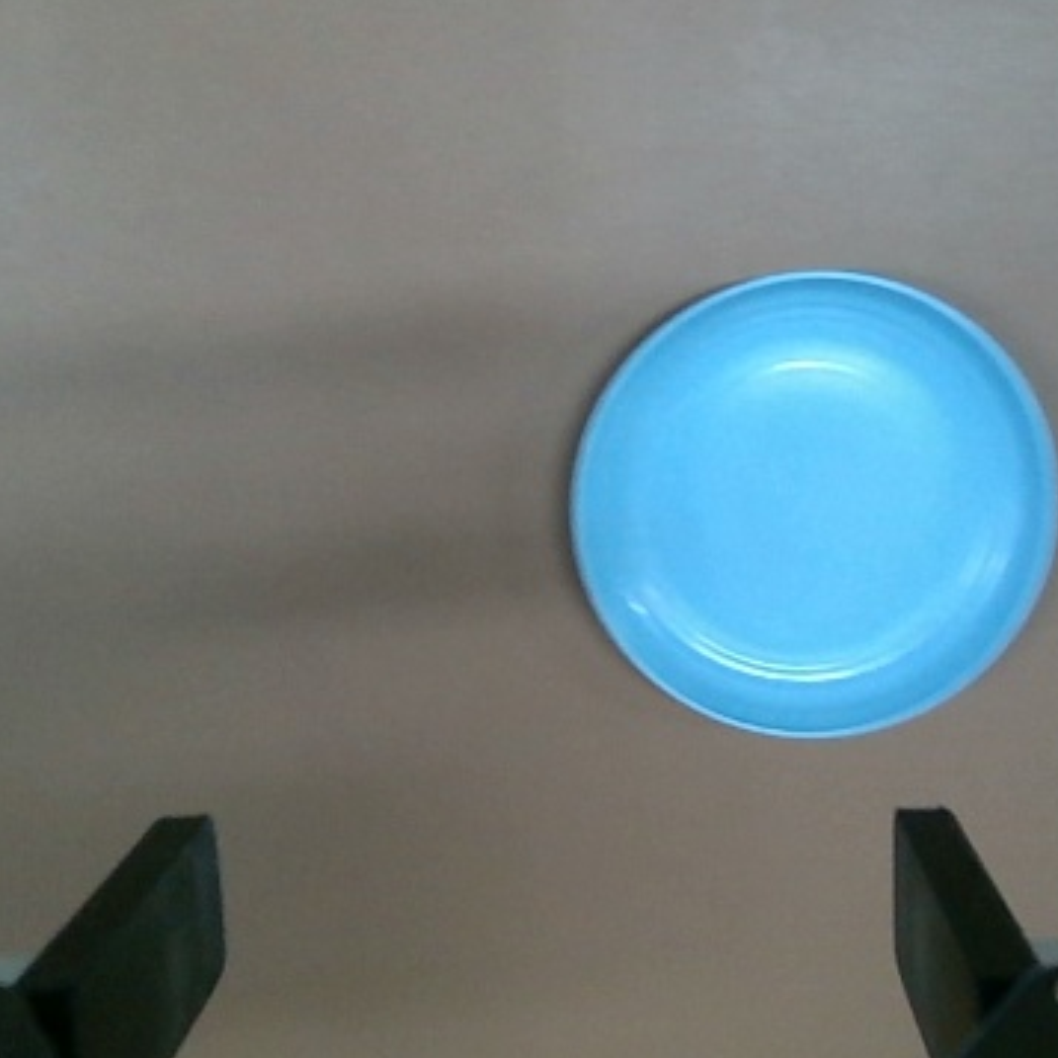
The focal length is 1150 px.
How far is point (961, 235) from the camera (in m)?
0.47
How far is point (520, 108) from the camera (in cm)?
46.8
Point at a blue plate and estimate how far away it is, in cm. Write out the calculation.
Position in the image: (816, 493)
Endpoints: (573, 505), (1056, 505)
Size in pixels = 1056 - 573 = 483 px
Real size ≈ 19.9 cm
Depth = focal length · real size / size in pixels = 1150 · 19.9 / 483 = 47.4 cm
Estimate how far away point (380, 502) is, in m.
0.50
